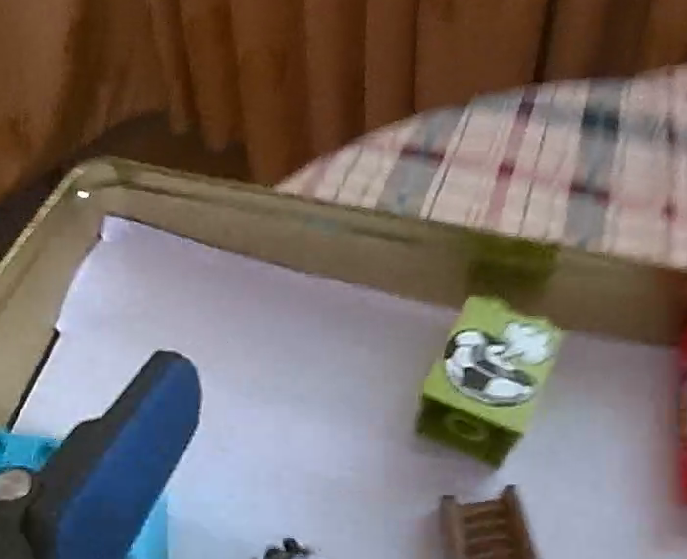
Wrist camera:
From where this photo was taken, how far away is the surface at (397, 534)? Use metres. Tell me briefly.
The surface at (397, 534) is at a depth of 0.168m.

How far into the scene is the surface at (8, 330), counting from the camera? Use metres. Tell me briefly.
The surface at (8, 330) is at a depth of 0.181m.

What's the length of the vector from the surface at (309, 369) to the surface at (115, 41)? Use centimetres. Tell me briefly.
The actual distance between the surface at (309, 369) and the surface at (115, 41) is close to 102.7cm.

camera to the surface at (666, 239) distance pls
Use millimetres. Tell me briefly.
From the lens, the surface at (666, 239) is about 241mm away.

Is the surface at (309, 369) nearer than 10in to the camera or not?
Yes.

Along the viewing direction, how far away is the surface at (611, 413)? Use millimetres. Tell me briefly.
In camera coordinates, the surface at (611, 413) has a depth of 187mm.

